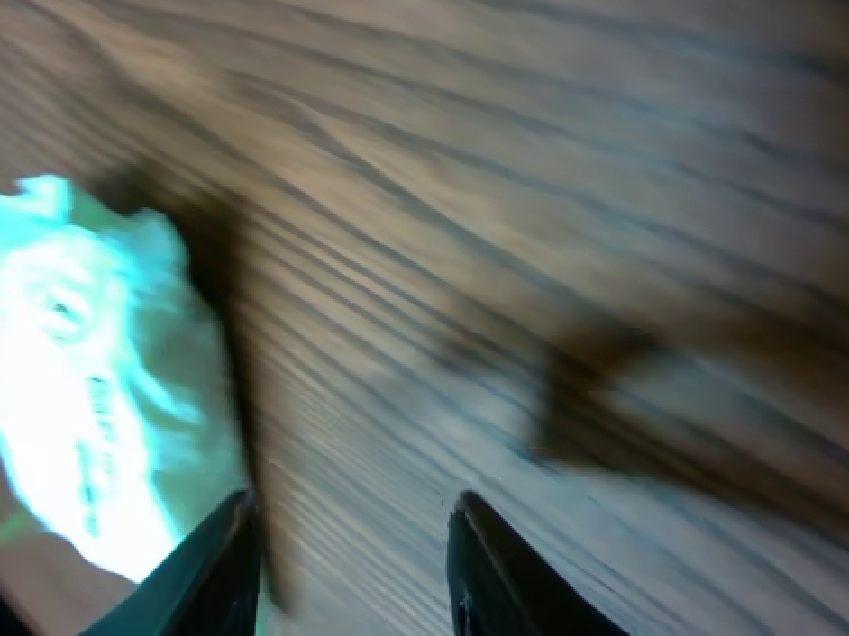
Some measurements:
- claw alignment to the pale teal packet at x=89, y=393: left: 2.3 inches / up: 0.0 inches
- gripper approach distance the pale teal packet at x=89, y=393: 1.5 inches
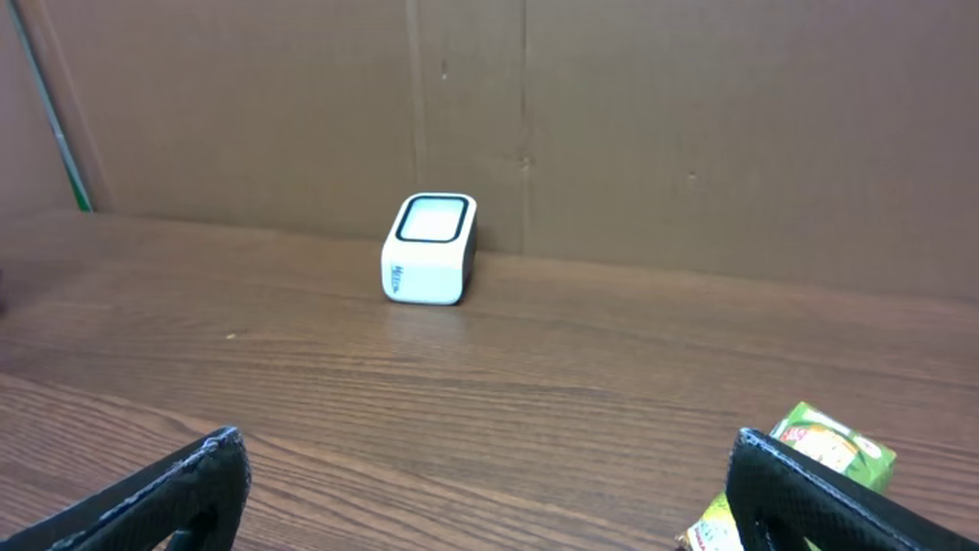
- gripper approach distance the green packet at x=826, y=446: 5.5 inches
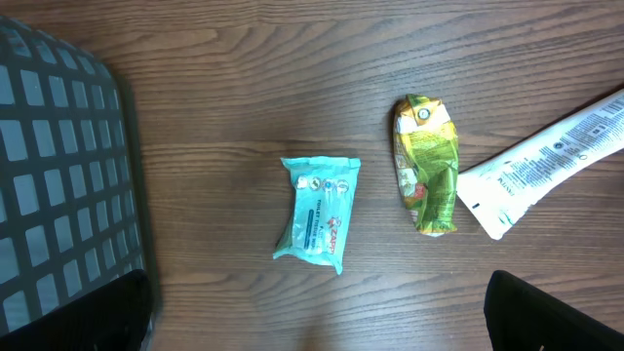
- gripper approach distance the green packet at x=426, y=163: 8.2 inches
